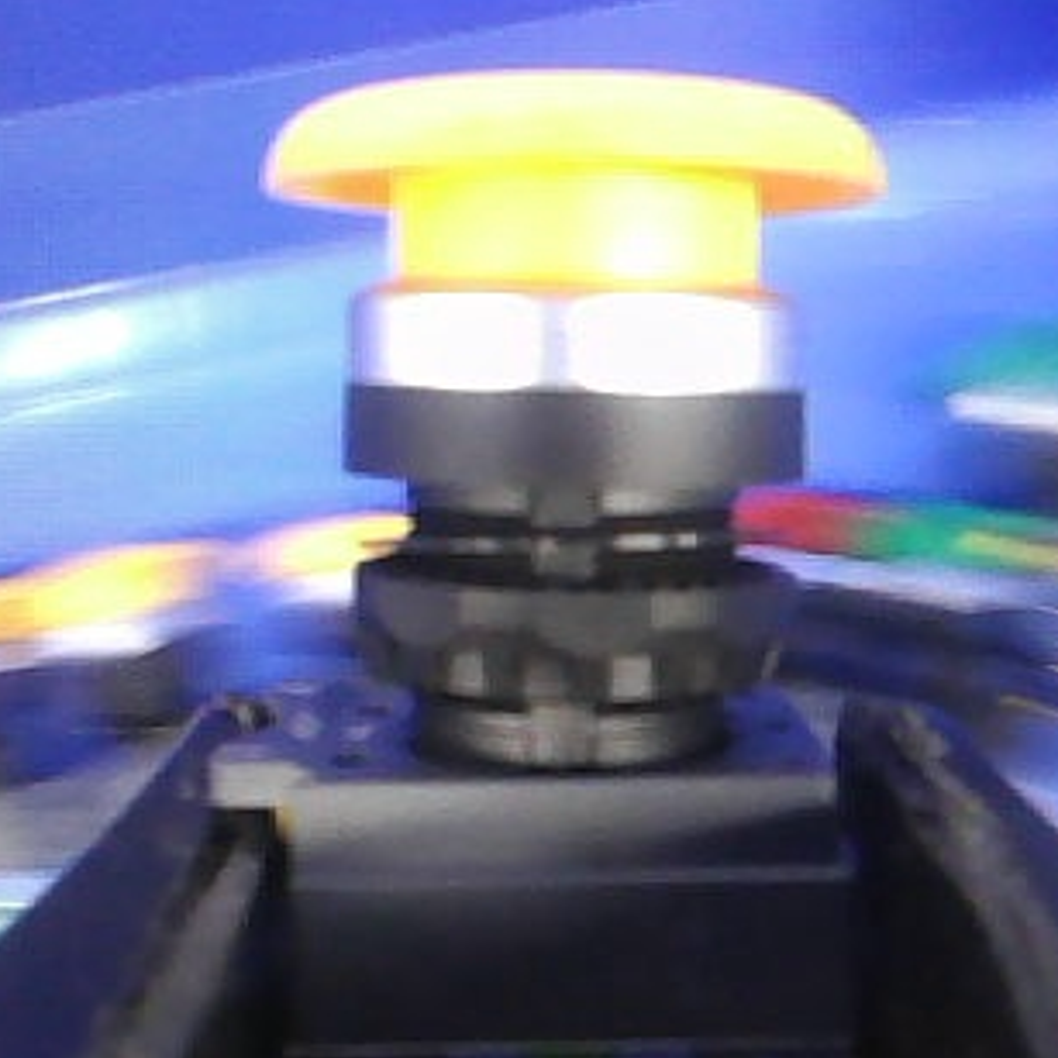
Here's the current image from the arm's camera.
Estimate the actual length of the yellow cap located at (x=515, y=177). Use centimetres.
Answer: 3.6 centimetres
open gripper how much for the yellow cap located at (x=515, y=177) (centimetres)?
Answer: 1.2 centimetres
